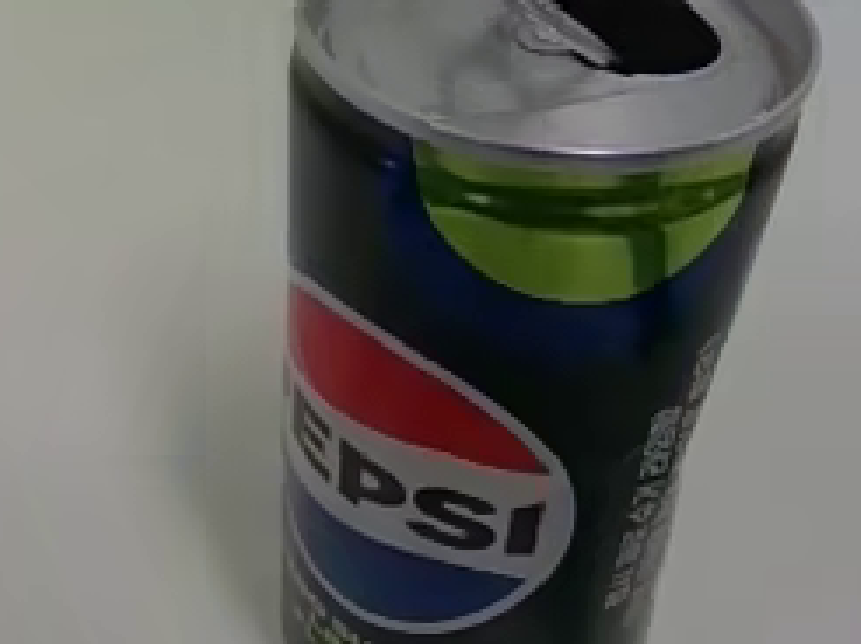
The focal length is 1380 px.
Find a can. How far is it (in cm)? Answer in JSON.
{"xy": [530, 204], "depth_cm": 12.0}
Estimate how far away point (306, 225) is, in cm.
14.0
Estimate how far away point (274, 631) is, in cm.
19.1
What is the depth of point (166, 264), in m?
0.255
